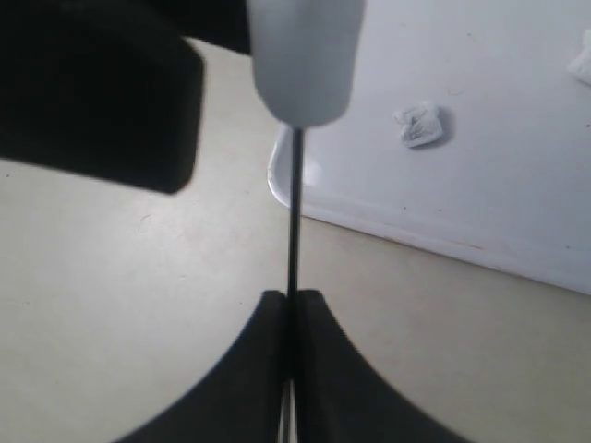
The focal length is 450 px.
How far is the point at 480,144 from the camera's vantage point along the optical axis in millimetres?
254

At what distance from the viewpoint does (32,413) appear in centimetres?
33.2

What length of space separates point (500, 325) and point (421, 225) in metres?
0.06

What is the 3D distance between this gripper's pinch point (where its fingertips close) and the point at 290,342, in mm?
19

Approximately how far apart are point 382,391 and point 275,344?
2.3 cm

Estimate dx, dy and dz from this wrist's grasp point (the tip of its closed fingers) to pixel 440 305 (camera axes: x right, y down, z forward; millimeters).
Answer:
(77, 22, 118)

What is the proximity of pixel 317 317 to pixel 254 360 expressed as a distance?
0.02 m

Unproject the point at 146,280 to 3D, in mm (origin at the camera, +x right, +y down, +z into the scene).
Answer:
(-105, 55, 324)

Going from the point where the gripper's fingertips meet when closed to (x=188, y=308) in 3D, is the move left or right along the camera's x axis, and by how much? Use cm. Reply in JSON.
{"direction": "left", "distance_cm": 6.9}

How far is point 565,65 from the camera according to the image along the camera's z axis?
0.25 meters

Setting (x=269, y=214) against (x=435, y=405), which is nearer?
(x=435, y=405)

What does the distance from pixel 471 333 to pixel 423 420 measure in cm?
18.2

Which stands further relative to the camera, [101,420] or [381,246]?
[101,420]

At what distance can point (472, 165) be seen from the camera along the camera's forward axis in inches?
9.92

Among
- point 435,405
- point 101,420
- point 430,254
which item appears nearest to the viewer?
point 435,405

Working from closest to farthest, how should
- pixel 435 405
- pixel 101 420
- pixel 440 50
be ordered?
1. pixel 435 405
2. pixel 440 50
3. pixel 101 420

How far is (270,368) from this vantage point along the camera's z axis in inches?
3.12

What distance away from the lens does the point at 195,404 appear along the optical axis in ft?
0.22

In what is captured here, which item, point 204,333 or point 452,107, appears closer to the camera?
point 452,107

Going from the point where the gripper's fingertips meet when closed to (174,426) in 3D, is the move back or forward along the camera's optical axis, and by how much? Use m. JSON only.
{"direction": "back", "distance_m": 0.059}

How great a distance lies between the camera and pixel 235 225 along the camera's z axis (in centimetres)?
30.6

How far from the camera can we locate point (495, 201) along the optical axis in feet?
0.79

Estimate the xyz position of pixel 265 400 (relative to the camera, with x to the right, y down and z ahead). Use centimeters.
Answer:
(-0.4, 3.0, 6.9)

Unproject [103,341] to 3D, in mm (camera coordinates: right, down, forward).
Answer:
(-134, 98, 324)

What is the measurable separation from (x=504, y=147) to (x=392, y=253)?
8.3cm

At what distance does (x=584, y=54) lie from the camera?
9.48 inches

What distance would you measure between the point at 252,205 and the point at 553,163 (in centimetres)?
17.7
